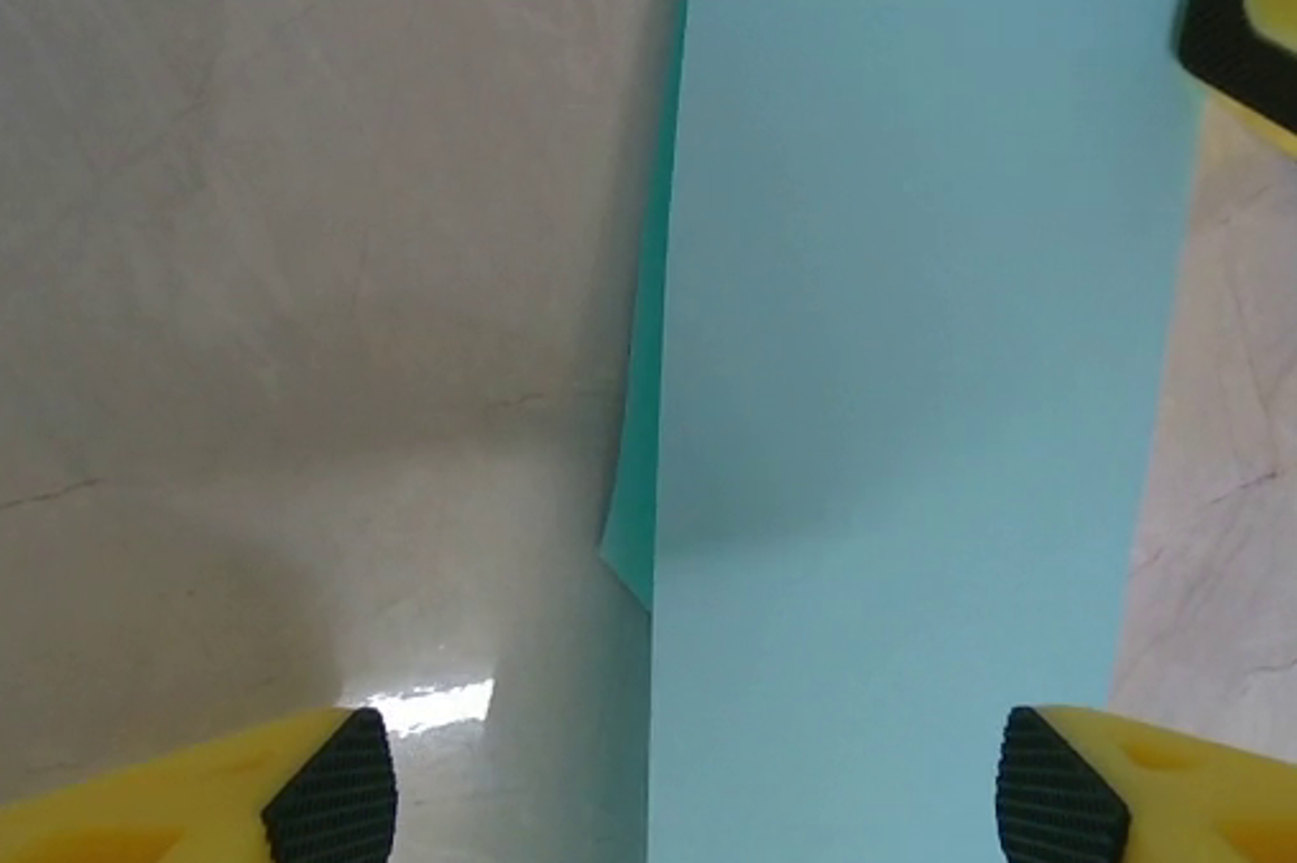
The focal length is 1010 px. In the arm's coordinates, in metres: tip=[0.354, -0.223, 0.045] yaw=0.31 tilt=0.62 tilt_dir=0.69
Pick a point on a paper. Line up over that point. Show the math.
Paper: pixel (940, 118)
Going straight down, the gripper lands at: (567, 648)
Gap right in the picture: about 0.052 m
Gap up in the picture: about 0.058 m
Picture right, in the arm's axes = (cos(yaw), sin(yaw)) = (cos(0.31), sin(0.31)) = (0.952, 0.305)
Picture up, in the arm's axes = (-sin(yaw), cos(yaw)) = (-0.305, 0.952)
Move = gap right * picture right + gap up * picture up = 0.052 * (0.952, 0.305) + 0.058 * (-0.305, 0.952) = (0.032, 0.071) m
Target = tip + move = (0.354, -0.223) + (0.032, 0.071) = (0.386, -0.152) m
Distance to move = sqrt(0.032^2 + 0.071^2) = 0.078 m
Already lined up (within 0.02 m)? 0.078 >= 0.02, so no
